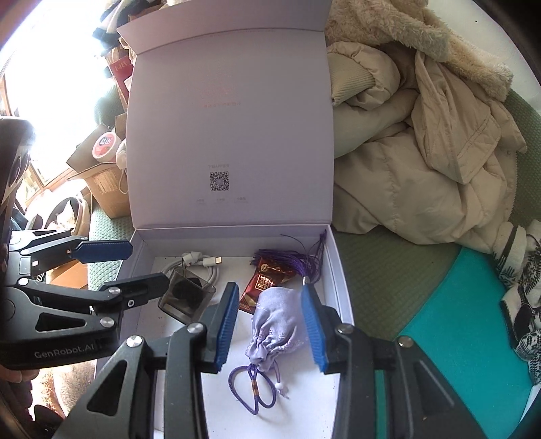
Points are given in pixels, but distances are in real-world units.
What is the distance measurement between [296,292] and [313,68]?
0.230 m

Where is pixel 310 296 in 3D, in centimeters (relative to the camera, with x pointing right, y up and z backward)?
(2.2, -3.3, -10.4)

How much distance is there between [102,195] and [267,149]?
277 mm

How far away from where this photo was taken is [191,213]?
207 mm

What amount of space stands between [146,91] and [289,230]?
22.8 cm

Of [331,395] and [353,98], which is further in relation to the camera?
[353,98]

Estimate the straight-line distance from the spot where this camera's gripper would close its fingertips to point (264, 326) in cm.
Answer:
6.0

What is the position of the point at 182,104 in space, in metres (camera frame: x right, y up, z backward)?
(-0.089, 0.132, -0.169)

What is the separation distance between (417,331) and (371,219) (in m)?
0.161

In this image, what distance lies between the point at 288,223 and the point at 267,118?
108mm

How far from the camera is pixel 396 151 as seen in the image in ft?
0.709

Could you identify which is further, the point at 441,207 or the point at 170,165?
the point at 441,207

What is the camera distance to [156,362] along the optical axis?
6.1 centimetres

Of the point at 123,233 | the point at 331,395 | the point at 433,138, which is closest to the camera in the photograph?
the point at 331,395

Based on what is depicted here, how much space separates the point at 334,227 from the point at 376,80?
205 mm

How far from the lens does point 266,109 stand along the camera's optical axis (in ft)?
0.569

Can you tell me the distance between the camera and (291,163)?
0.191 meters

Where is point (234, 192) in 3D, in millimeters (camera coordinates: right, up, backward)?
(-34, 39, -200)

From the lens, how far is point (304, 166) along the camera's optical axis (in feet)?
0.629

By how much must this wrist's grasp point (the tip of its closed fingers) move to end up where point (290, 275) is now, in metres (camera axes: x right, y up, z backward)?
(0.023, -0.010, -0.094)

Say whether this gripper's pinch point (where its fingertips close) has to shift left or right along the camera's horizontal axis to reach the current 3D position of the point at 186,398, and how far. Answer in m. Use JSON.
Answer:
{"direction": "left", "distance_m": 0.024}

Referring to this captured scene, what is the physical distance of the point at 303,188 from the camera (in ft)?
0.654

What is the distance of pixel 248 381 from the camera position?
0.161 m

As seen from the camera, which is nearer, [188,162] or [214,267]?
[188,162]

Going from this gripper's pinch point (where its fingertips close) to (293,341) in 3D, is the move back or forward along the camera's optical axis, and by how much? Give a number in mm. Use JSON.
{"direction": "forward", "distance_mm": 32}

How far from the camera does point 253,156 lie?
0.188m

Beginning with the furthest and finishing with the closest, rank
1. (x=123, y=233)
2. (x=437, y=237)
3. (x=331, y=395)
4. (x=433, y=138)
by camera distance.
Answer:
(x=123, y=233)
(x=437, y=237)
(x=433, y=138)
(x=331, y=395)
